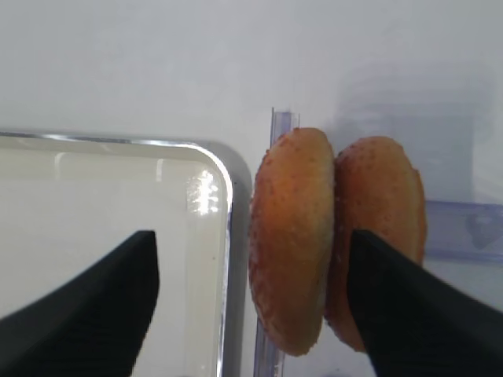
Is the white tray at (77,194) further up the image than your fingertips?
yes
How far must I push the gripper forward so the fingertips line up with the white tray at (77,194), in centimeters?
12.7 cm
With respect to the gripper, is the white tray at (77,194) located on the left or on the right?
left
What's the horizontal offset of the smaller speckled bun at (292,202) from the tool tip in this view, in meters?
0.013 m right
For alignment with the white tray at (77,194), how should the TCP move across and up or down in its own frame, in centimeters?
11.4 cm left and 3.6 cm down
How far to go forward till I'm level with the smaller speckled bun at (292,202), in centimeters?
1.0 cm
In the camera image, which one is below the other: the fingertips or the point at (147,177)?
the fingertips
